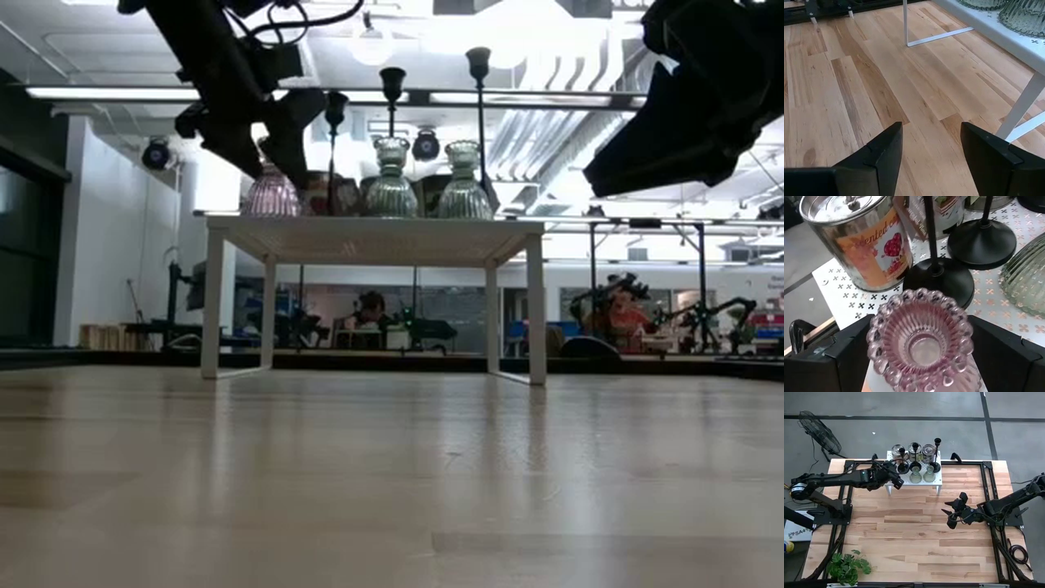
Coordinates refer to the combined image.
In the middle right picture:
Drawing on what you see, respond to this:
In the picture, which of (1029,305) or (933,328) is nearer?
(933,328)

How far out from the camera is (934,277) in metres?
0.17

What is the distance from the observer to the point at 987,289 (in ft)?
0.54

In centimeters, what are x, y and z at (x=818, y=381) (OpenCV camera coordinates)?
(-2.7, 2.5, 4.8)

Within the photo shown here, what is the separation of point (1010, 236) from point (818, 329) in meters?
0.36

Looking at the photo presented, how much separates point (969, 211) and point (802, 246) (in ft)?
7.55

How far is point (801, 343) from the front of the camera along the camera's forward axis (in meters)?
0.32

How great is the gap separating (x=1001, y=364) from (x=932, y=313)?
0.125ft

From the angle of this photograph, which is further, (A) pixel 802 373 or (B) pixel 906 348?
(B) pixel 906 348

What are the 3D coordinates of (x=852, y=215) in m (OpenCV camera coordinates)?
(-0.041, -0.052, 0.115)

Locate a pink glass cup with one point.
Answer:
(919,338)

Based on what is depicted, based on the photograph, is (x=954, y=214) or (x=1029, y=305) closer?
(x=1029, y=305)

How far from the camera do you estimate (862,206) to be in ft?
0.41

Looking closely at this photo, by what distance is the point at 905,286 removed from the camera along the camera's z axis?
0.17 m

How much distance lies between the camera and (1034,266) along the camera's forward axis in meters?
0.13

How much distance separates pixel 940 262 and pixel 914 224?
0.148 ft

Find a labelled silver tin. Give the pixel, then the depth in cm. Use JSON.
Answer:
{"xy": [865, 240], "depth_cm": 12.9}

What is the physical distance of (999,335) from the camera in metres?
0.08

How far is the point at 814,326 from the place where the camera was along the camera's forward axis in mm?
375
